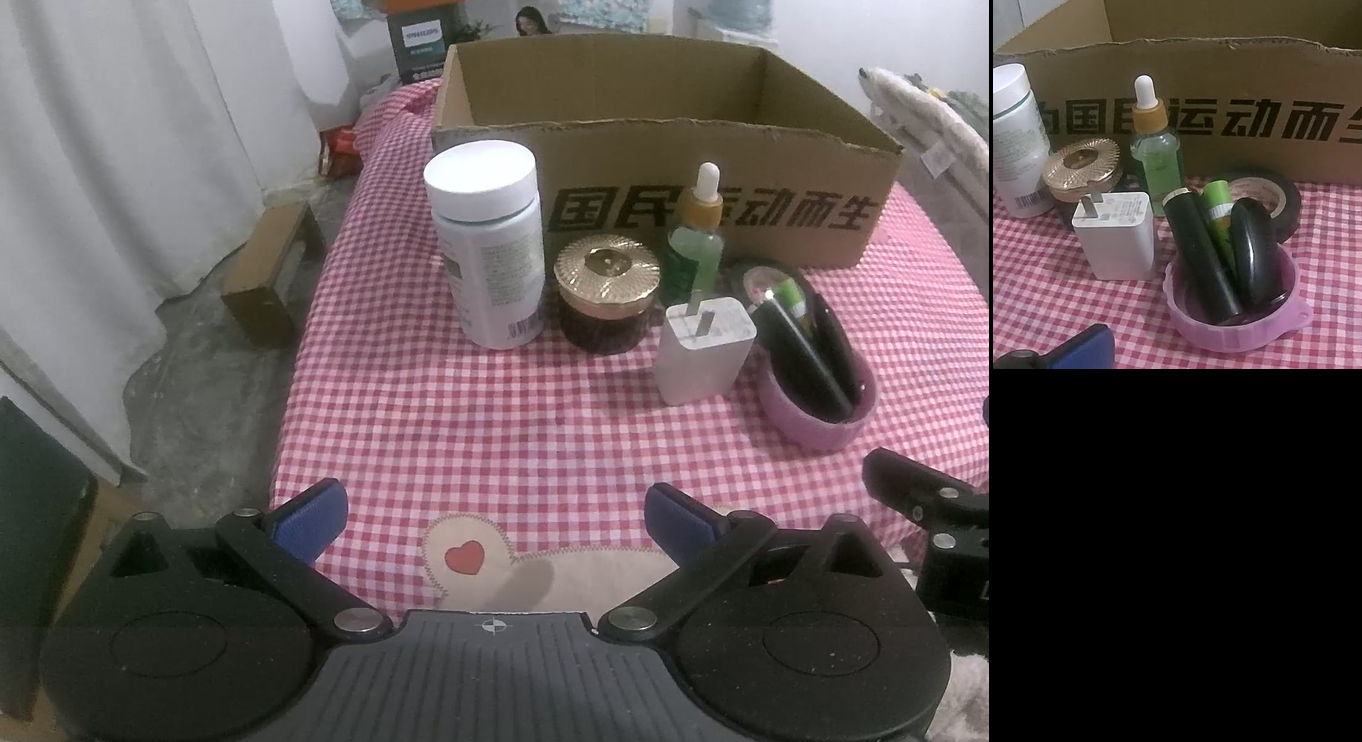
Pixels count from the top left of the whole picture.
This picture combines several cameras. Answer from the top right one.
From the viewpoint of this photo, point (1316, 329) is 0.218m away.
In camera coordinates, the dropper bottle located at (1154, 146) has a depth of 0.275m.
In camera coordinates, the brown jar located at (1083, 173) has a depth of 0.284m.
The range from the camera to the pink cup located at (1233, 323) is 0.209m.
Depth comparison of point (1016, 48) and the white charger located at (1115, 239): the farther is point (1016, 48).
